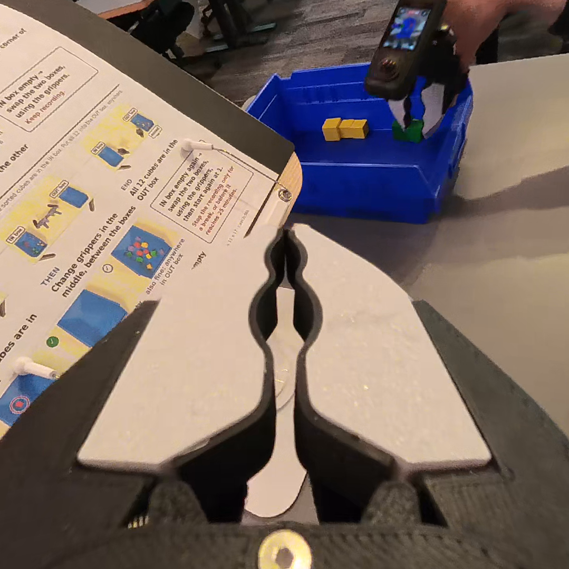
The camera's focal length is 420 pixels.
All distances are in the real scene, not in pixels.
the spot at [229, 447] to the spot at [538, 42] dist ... 250.3cm
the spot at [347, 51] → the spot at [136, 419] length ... 292.0cm
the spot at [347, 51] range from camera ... 255.5cm
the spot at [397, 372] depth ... 7.8cm
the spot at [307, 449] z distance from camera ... 7.4cm
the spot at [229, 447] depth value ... 6.8cm
